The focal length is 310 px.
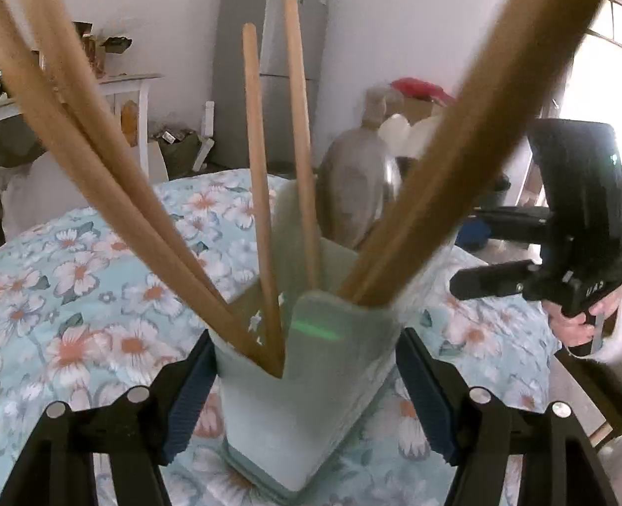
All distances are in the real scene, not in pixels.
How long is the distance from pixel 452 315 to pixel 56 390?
0.346m

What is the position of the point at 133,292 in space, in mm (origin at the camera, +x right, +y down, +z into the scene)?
(-159, 34, 239)

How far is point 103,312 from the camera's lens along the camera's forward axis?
0.207 m

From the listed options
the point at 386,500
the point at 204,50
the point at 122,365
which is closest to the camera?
the point at 386,500

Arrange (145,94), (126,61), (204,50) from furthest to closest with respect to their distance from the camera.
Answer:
1. (204,50)
2. (126,61)
3. (145,94)

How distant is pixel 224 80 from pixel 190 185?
1.920 meters

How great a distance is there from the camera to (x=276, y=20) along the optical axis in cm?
157.0

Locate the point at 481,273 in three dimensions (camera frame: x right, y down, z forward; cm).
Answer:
(9.7, 1.1, 15.5)

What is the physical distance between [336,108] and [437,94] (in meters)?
0.907

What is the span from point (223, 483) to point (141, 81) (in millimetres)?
1040

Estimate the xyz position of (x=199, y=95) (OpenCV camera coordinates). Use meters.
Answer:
(-0.833, -1.189, 1.980)

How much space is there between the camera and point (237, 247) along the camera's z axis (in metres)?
0.337

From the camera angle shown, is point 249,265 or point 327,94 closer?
point 249,265

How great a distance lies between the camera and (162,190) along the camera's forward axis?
42.1 cm

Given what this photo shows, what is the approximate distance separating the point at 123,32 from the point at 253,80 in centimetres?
217.6

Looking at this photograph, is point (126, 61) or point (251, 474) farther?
point (126, 61)

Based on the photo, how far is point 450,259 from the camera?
1.269ft

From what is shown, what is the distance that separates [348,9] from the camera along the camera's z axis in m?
1.760

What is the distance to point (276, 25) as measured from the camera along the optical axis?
1.592 m

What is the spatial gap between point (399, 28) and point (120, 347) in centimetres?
229.1

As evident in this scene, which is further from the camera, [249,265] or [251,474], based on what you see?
[249,265]

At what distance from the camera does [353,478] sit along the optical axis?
0.138 metres

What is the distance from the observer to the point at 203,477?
0.126m
